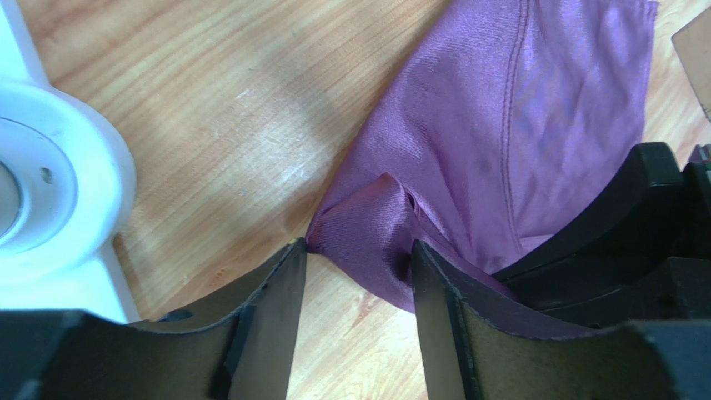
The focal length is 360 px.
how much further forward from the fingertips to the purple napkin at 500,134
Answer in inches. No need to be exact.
3 inches
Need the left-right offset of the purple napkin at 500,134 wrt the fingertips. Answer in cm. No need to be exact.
right by 8 centimeters
